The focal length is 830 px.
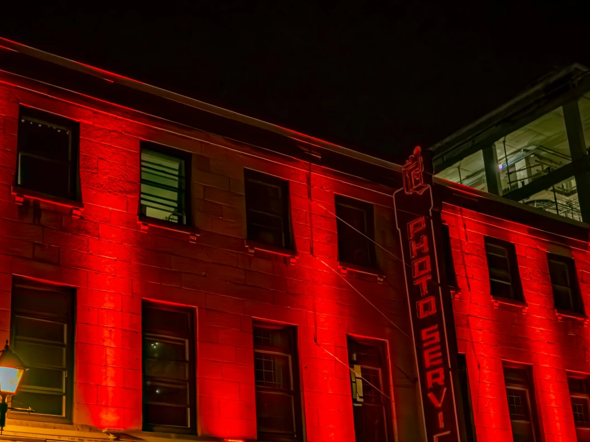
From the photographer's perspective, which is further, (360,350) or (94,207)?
(360,350)

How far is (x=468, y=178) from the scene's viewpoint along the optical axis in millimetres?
47200

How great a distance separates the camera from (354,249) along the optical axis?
68.0ft

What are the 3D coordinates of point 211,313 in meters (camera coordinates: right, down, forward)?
(-1.75, 1.93, 17.09)

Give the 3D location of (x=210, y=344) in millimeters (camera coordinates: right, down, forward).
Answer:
(-1743, 2539, 16794)

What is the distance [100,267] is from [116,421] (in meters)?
3.01

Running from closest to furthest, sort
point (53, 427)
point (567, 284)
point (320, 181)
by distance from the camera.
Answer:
point (53, 427)
point (320, 181)
point (567, 284)

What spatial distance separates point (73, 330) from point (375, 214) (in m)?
8.99

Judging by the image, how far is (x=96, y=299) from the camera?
15614 mm

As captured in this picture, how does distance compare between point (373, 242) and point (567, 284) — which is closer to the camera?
point (373, 242)

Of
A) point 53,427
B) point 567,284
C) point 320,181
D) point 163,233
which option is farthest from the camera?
point 567,284

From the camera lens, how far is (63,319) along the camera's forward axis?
1533cm

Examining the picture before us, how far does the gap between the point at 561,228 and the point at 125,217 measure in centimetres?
1461

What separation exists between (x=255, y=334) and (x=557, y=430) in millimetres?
9599

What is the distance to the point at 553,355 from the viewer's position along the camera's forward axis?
23486 millimetres

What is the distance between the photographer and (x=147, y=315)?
16.4m

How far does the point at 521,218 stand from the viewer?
2491 centimetres

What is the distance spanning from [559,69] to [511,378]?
25680mm

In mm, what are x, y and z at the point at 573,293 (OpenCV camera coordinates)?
(8242, 2199, 25301)

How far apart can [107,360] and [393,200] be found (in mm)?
9312

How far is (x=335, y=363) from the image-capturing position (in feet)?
61.3

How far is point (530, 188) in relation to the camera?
44.3 meters
